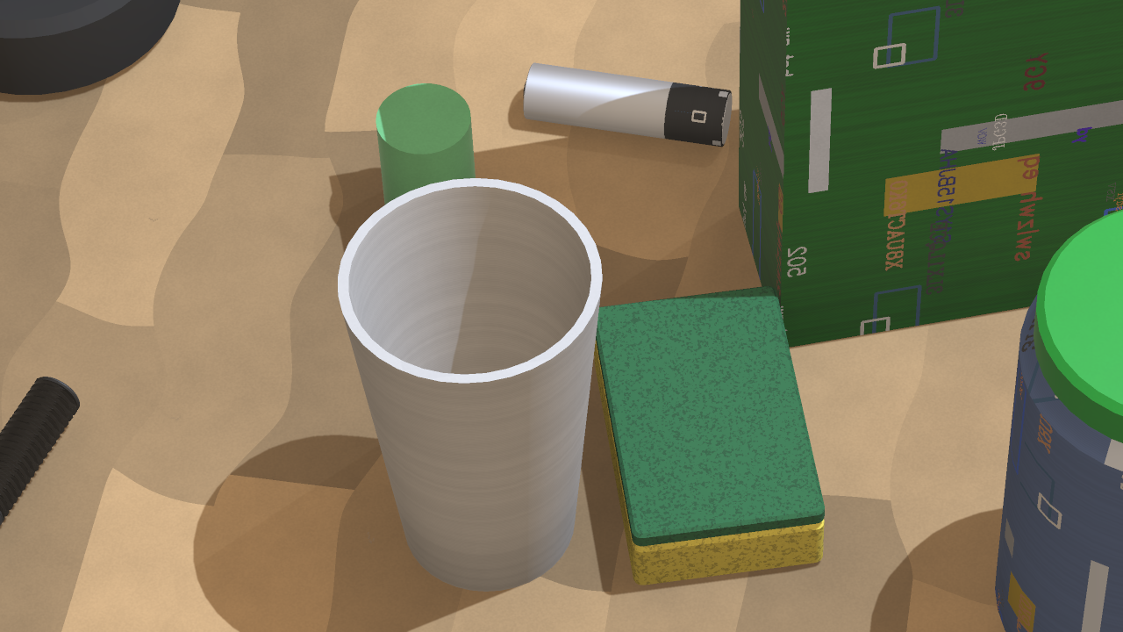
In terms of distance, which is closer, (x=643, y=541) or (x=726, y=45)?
(x=643, y=541)

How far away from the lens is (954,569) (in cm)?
109.2

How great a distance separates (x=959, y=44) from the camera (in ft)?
3.449

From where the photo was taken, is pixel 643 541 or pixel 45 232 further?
pixel 45 232

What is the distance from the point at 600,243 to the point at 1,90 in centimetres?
20.6

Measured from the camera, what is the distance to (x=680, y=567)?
1.085 metres

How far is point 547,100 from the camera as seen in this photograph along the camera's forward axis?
1.193m

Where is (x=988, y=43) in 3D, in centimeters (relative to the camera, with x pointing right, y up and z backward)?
(12.0, 7.7, -105.3)

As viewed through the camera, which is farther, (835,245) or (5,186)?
(5,186)

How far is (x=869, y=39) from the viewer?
1043mm

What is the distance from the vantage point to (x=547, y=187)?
1.189 metres

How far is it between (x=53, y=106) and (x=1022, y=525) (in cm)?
37.2

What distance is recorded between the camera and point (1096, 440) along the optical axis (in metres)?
0.971

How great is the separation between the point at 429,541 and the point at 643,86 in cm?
18.9

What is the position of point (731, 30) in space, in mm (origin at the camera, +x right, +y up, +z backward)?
(56, 94, -1229)

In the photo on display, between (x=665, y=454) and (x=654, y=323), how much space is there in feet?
0.161

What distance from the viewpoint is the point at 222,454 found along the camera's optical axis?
3.696ft
